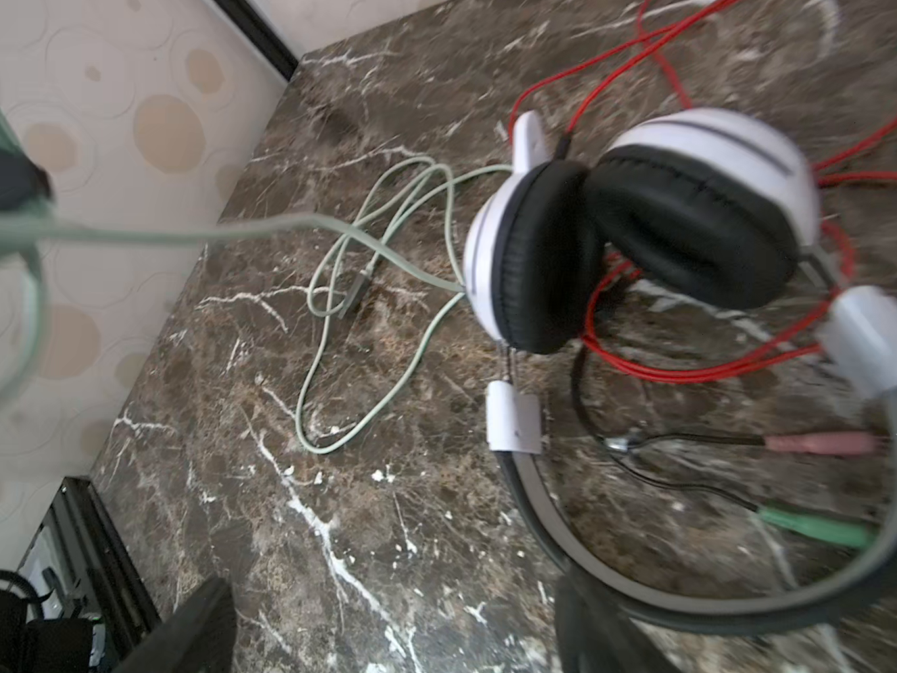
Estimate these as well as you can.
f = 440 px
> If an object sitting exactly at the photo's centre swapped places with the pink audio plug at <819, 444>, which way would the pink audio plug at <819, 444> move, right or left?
left
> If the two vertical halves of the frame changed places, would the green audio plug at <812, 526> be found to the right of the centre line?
no
